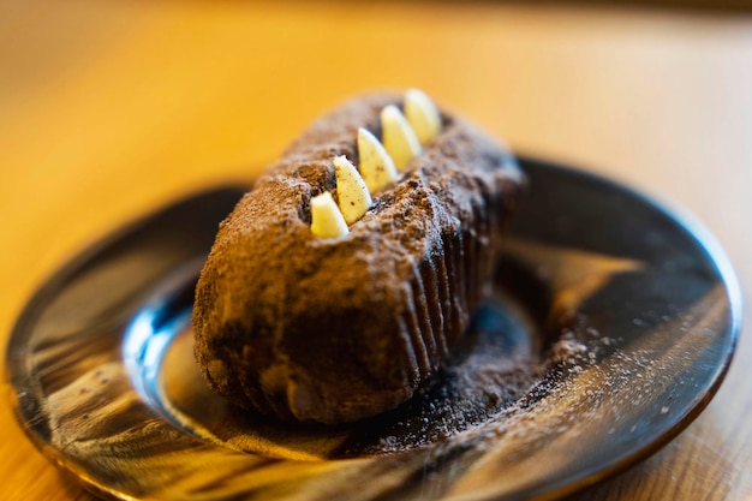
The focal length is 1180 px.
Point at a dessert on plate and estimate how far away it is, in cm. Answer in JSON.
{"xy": [354, 262], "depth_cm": 23.2}
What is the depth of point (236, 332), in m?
0.236
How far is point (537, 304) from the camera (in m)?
0.293
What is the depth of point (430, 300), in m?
0.252
